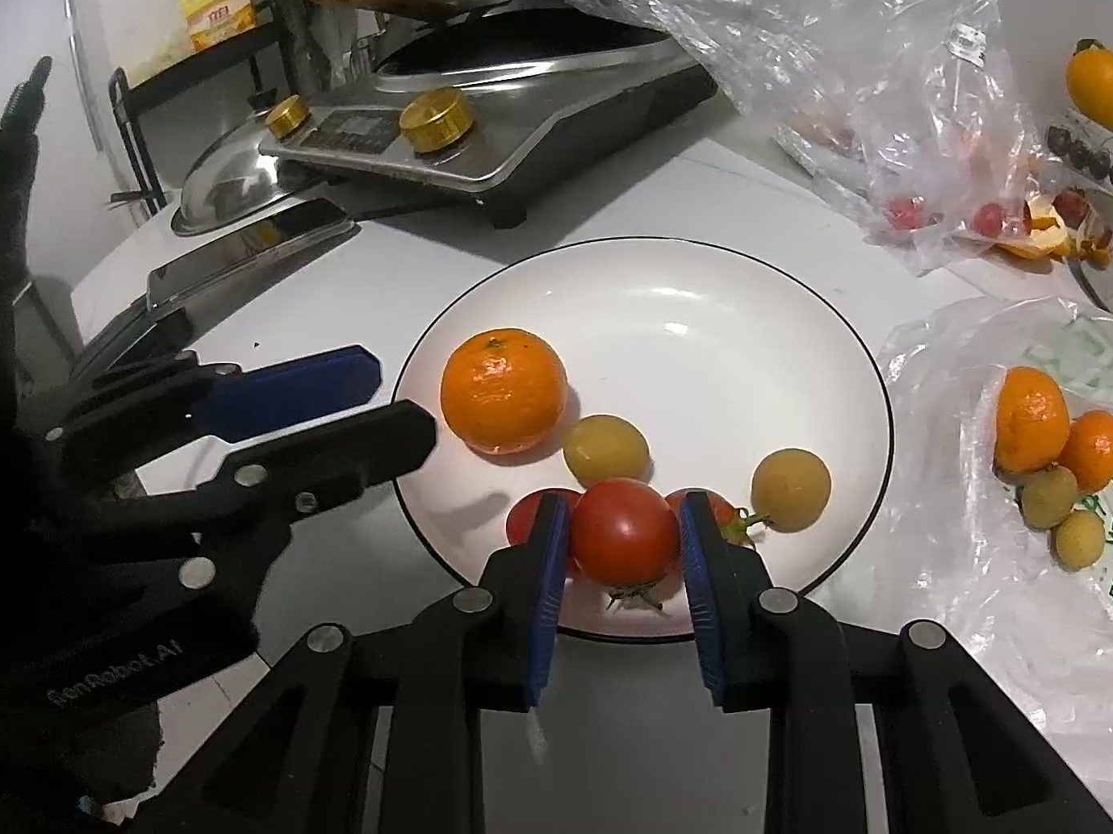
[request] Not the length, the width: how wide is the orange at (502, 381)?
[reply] 43 millimeters
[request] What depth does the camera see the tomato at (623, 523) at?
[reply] 109 millimeters
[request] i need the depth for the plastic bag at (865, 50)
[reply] 237 millimeters
